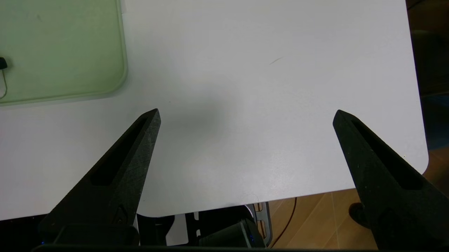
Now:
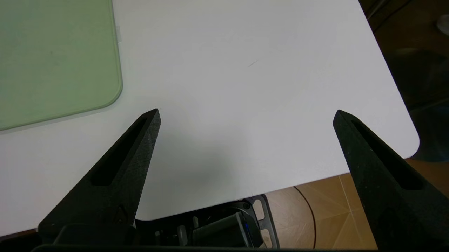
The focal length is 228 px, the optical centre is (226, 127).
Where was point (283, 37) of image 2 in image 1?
[314, 32]
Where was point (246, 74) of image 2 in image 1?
[267, 72]
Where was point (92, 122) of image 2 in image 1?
[92, 109]
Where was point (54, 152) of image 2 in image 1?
[50, 139]
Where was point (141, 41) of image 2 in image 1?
[150, 16]
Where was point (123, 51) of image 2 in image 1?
[128, 27]
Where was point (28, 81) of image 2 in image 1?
[13, 51]
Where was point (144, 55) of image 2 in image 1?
[153, 34]
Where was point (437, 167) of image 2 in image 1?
hidden
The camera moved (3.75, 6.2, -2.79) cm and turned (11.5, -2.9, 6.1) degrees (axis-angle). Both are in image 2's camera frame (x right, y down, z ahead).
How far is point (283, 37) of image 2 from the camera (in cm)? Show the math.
In image 1: (314, 32)
Lens distortion: small
With the camera's turn undone = (314, 32) rotated by (-11.5, 2.9, -6.1) degrees = (314, 72)
Disparity in y = 72 - 37 = 35 px
Pixels from centre = 72 - 127 = -55 px
Depth = (focal length · move down - pixels from centre · move ahead) / disparity = (228 · 6.2 - (-55) · (-2.79)) / 35 = (1413.6 - 153.45) / 35 = 1260.15 / 35 = 36.0 cm
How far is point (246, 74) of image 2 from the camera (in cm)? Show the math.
In image 1: (267, 72)
Lens distortion: small
With the camera's turn undone = (267, 72) rotated by (-11.5, 2.9, -6.1) degrees = (274, 114)
Disparity in y = 114 - 74 = 40 px
Pixels from centre = 114 - 127 = -13 px
Depth = (focal length · move down - pixels from centre · move ahead) / disparity = (228 · 6.2 - (-13) · (-2.79)) / 40 = (1413.6 - 36.27) / 40 = 1377.33 / 40 = 34.4 cm
